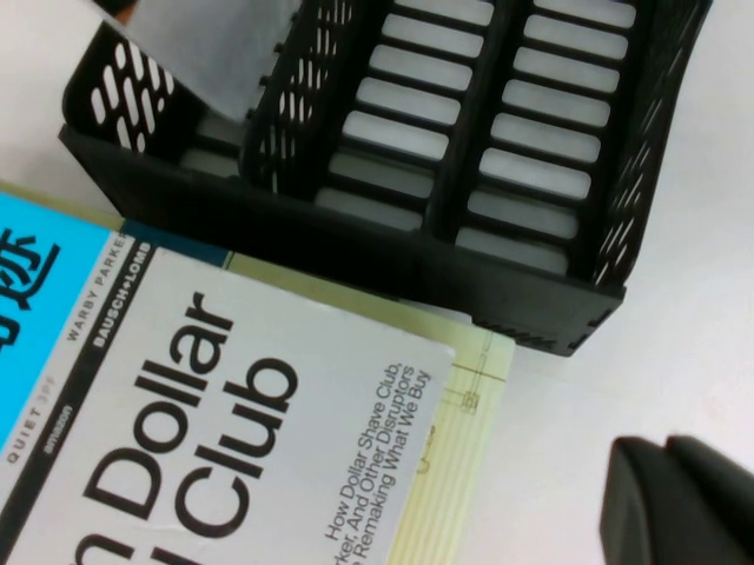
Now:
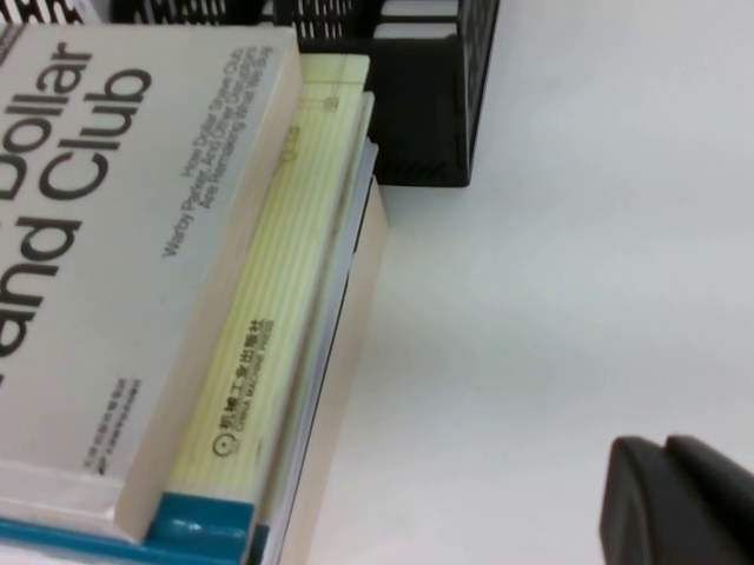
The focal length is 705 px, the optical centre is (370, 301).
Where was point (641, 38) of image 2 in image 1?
out of view
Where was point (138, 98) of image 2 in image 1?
[282, 405]
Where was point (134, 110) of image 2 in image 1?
[278, 422]
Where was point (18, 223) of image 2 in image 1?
[153, 555]
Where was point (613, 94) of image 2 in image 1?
[721, 275]
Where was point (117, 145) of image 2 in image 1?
[259, 471]
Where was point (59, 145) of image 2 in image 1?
[196, 453]
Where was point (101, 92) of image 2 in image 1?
[243, 384]
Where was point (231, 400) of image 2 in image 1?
out of view
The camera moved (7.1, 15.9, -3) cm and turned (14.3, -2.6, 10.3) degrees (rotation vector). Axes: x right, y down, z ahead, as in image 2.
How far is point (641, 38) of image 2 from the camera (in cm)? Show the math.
In image 1: out of view, so can't triangulate
Estimated depth ~ 41.7 cm
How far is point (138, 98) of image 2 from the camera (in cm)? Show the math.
In image 1: (282, 405)
Lens distortion: small
Corrected for the turn = (282, 405) rotated by (-14.3, 2.6, -10.3) degrees = (347, 607)
Shift in y = 607 - 98 = 509 px
Pixels from centre = 607 - 301 = 306 px
Depth = (focal length * move down - pixels from centre * move ahead) / shift = (705 * 15.9 - 306 * (-3)) / 509 = (11209.5 - (-918)) / 509 = 12127.5 / 509 = 23.8 cm
